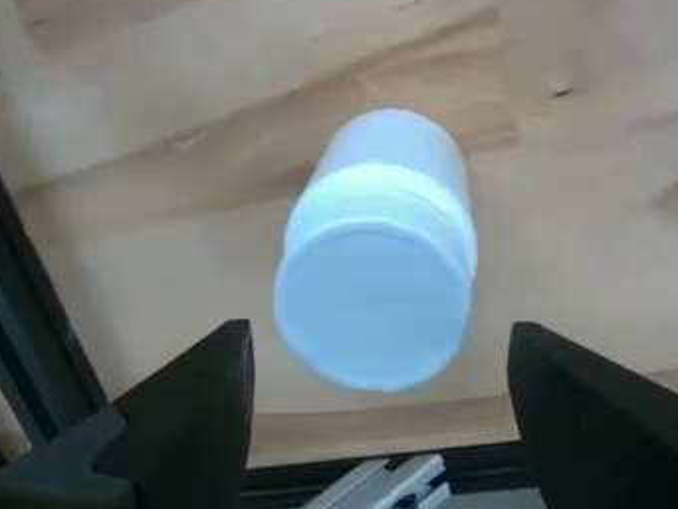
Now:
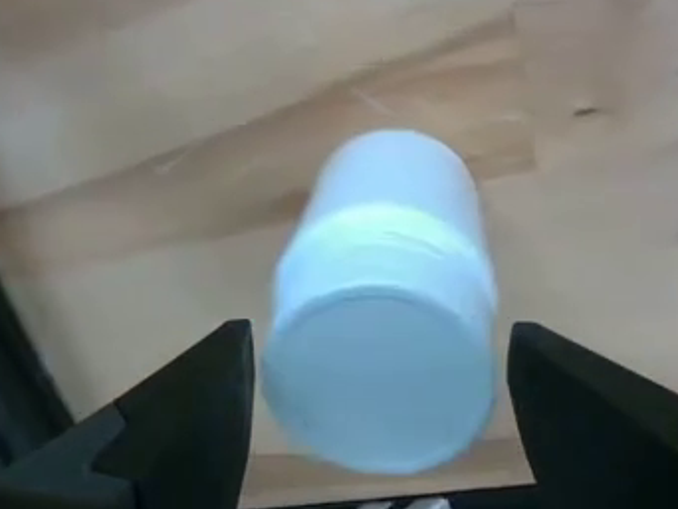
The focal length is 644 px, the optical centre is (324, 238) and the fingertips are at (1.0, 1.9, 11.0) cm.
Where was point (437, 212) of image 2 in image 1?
[429, 175]
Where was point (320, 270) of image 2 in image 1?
[325, 211]
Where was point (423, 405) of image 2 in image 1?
[411, 325]
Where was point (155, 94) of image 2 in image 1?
[179, 77]
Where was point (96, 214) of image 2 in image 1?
[125, 187]
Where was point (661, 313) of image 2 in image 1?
[629, 278]
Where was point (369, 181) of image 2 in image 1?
[368, 147]
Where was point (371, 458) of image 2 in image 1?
[361, 375]
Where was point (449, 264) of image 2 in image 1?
[437, 217]
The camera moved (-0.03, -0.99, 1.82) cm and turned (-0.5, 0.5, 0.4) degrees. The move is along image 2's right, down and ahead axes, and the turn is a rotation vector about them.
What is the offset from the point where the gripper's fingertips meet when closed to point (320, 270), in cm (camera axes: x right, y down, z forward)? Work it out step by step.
In image 1: (325, 211)
Lens distortion: small
Corrected for the turn = (325, 211) rotated by (0.5, -0.5, -0.4) degrees = (319, 205)
Shift in y = 205 - 270 = -65 px
Pixels from centre = 205 - 238 = -33 px
Depth = (focal length * move down - pixels from centre * move ahead) / shift = (644 * (-0.99) - (-33) * 1.82) / (-65) = (-637.56 - (-60.06)) / (-65) = -577.5 / (-65) = 8.9 cm
Right of the camera = (x - centre x) * depth / focal length = (320 - 324) * 8.9 / 644 = -0.1 cm
Down from the camera = (y - centre y) * depth / focal length = (270 - 238) * 8.9 / 644 = 0.4 cm
Offset = (right, down, depth) - fingertips = (-0.1, 0.4, 8.9) - (1.0, 1.9, 11.0) = (-1.1, -1.5, -2.1) cm
Between the fingers? no
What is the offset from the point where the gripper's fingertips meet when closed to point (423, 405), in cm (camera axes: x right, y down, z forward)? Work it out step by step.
In image 1: (411, 325)
Lens distortion: small
Corrected for the turn = (411, 325) rotated by (0.5, -0.5, -0.4) degrees = (406, 319)
Shift in y = 319 - 405 = -86 px
Pixels from centre = 319 - 238 = 81 px
Depth = (focal length * move down - pixels from centre * move ahead) / shift = (644 * (-0.99) - 81 * 1.82) / (-86) = (-637.56 - 147.42) / (-86) = -784.98 / (-86) = 9.1 cm
Right of the camera = (x - centre x) * depth / focal length = (423 - 324) * 9.1 / 644 = 1.4 cm
Down from the camera = (y - centre y) * depth / focal length = (405 - 238) * 9.1 / 644 = 2.4 cm
Offset = (right, down, depth) - fingertips = (1.4, 2.4, 9.1) - (1.0, 1.9, 11.0) = (0.4, 0.5, -1.9) cm
Between the fingers? yes
